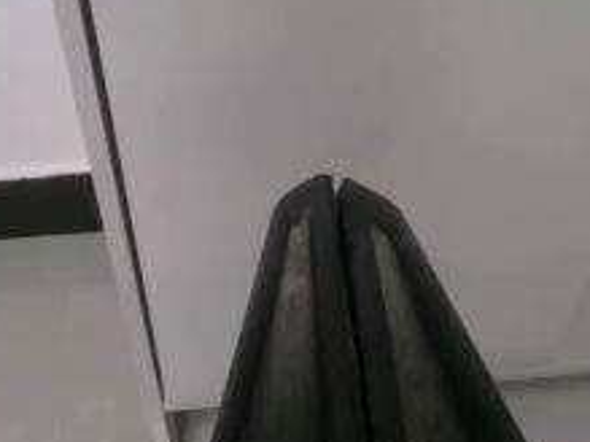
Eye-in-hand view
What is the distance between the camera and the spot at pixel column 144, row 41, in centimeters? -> 26.8
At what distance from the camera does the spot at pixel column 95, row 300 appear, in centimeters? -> 60.9
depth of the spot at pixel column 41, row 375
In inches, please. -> 22.6
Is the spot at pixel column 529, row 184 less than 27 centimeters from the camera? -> No.
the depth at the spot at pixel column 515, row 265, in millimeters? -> 382
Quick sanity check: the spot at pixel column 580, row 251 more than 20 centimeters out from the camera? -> Yes.
